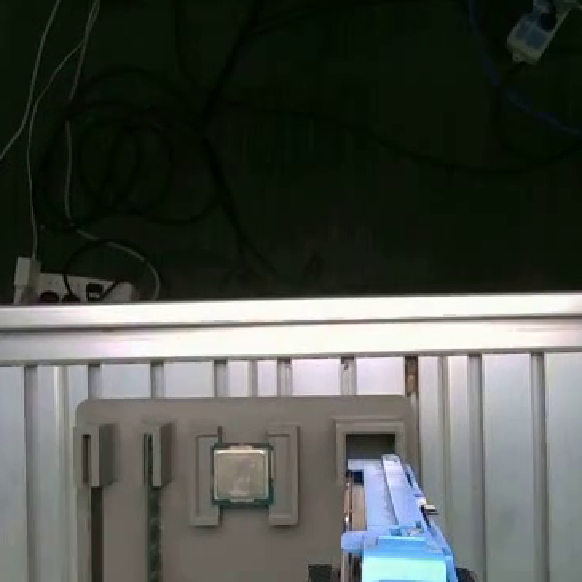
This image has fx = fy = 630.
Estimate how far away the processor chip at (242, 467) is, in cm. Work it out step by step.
Actual size ≈ 3.5 cm
Endpoints: (242, 445), (242, 504)
Size in the image = 504 - 445 = 59 px
Distance from the camera = focal length * actual size / size in the image = 630 * 3.5 / 59 = 37.4 cm
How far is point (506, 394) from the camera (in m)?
0.40
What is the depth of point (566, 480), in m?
0.40
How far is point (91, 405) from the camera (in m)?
0.39
